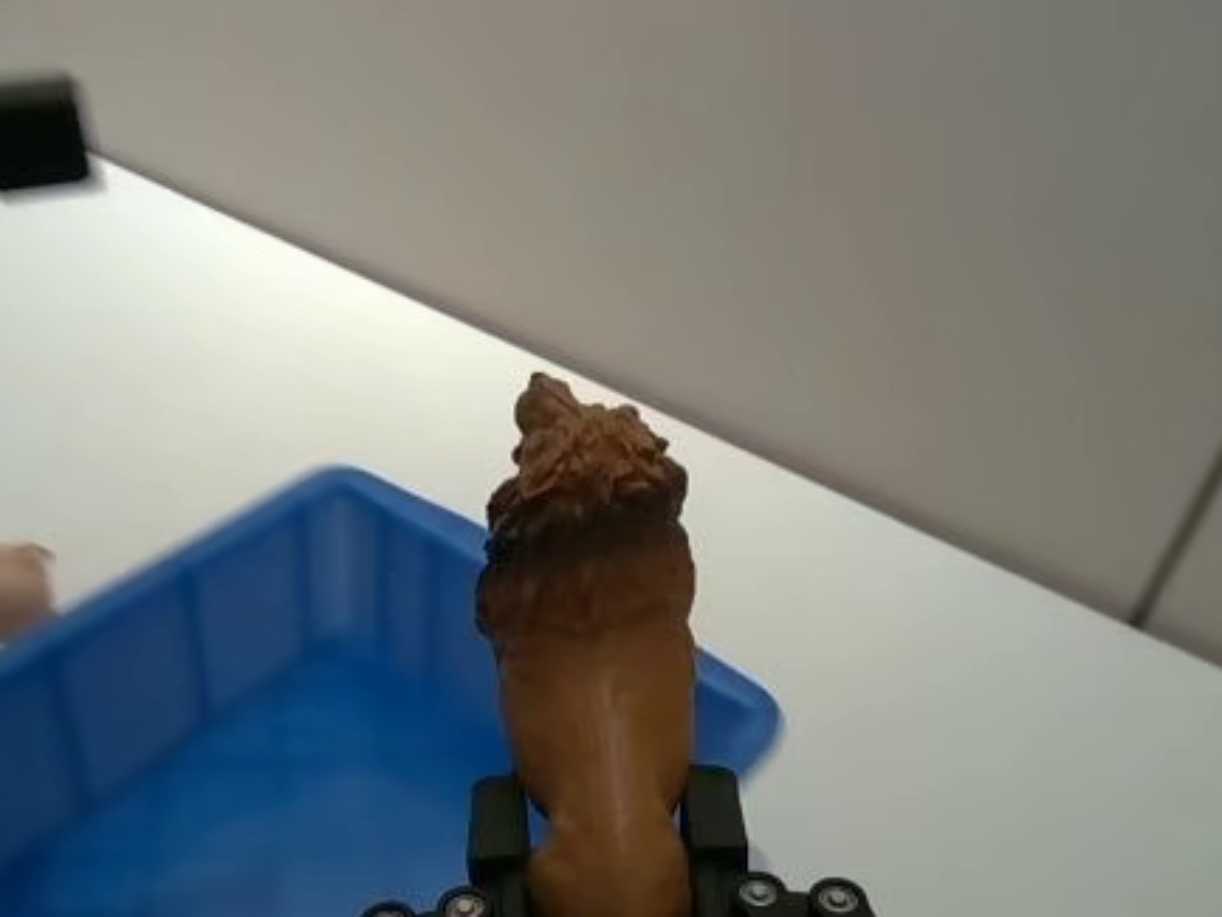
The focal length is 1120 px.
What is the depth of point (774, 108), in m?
0.483
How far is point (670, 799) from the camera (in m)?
0.160
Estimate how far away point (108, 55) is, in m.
0.723
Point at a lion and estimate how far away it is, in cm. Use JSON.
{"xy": [591, 670], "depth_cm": 16.0}
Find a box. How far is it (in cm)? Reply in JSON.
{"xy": [156, 624], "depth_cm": 33.2}
